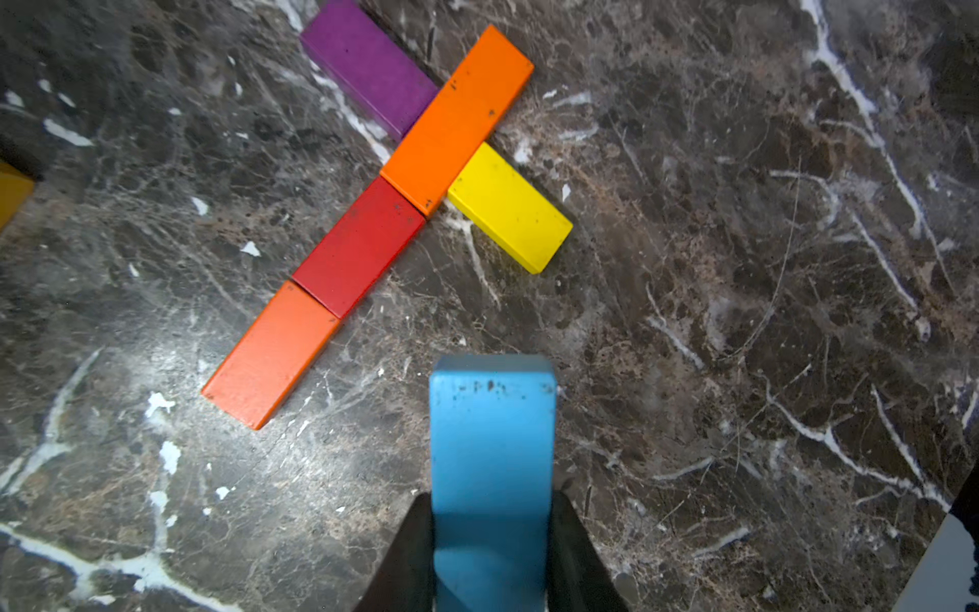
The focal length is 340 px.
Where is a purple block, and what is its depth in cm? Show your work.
Position in the image: (368, 64)
Edge pixels: (344, 90), (392, 40)
Size in pixels = sqrt((392 - 344)^2 + (90 - 40)^2) = 69 px
Actual size ≈ 3.1 cm
Depth = focal length * actual size / size in pixels = 340 * 3.1 / 69 = 15.3 cm
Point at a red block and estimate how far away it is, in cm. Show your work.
Position in the image: (359, 246)
Edge pixels: (315, 300), (404, 197)
Size in pixels = sqrt((404 - 315)^2 + (300 - 197)^2) = 136 px
Actual size ≈ 6.1 cm
Depth = focal length * actual size / size in pixels = 340 * 6.1 / 136 = 15.2 cm
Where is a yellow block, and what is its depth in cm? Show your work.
Position in the image: (508, 206)
Edge pixels: (464, 168), (556, 251)
Size in pixels = sqrt((556 - 464)^2 + (251 - 168)^2) = 124 px
Actual size ≈ 6.0 cm
Depth = focal length * actual size / size in pixels = 340 * 6.0 / 124 = 16.5 cm
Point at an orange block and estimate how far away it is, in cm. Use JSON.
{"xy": [456, 116], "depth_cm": 16.6}
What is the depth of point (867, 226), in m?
0.227
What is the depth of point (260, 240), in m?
0.167
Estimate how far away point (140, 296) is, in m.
0.159
